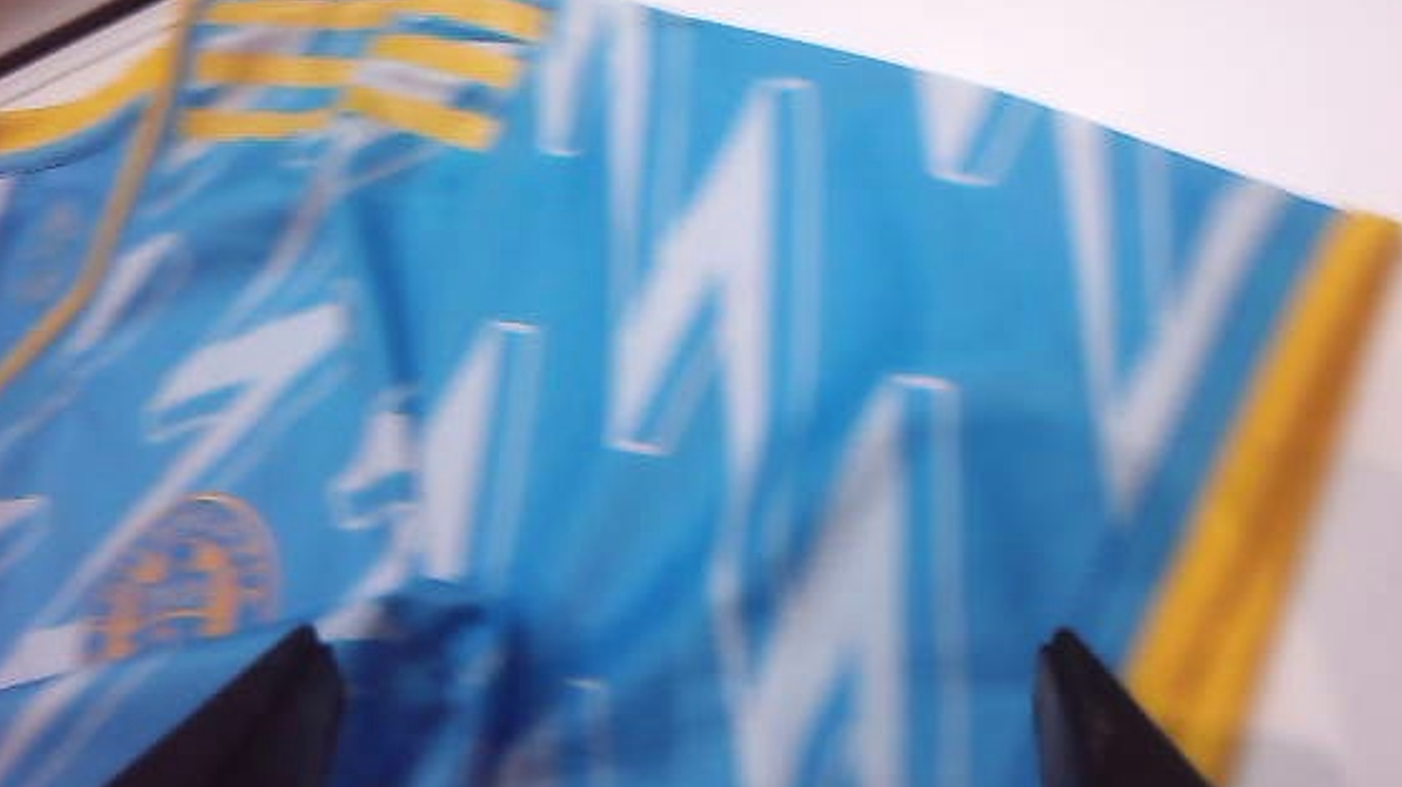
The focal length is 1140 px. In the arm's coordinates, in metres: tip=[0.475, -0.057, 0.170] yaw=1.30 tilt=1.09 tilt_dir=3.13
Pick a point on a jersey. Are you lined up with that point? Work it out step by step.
Jersey: pixel (684, 392)
Spot straight below the gripper: (1083, 760)
Offset right in the image ≈ -0.086 m
Offset up in the image ≈ 0.078 m
Image right, in the arm's axes = (cos(yaw), sin(yaw)) = (cos(1.30), sin(1.30)) = (0.267, 0.964)
Image up, in the arm's axes = (-sin(yaw), cos(yaw)) = (-0.964, 0.267)
Move = offset right × image right + offset up × image up = -0.086 × (0.267, 0.964) + 0.078 × (-0.964, 0.267) = (-0.098, -0.062) m
Goal = tip + move = (0.475, -0.057) + (-0.098, -0.062) = (0.377, -0.119) m
Distance to move = √((-0.098)² + (-0.062)²) = 0.116 m
Lined up (within 0.02 m)? 0.116 ≥ 0.02, so no
